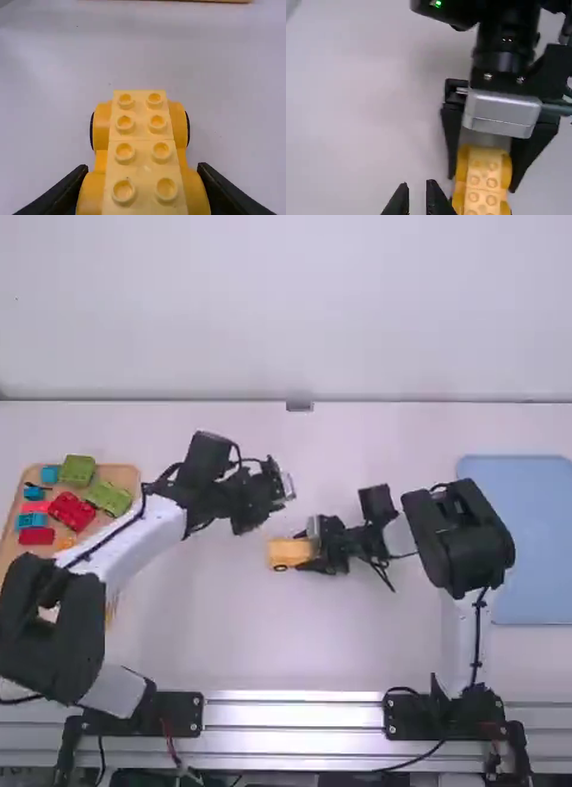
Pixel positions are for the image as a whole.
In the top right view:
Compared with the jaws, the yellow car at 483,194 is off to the right.
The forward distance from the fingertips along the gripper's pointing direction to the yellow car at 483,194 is 6 cm.
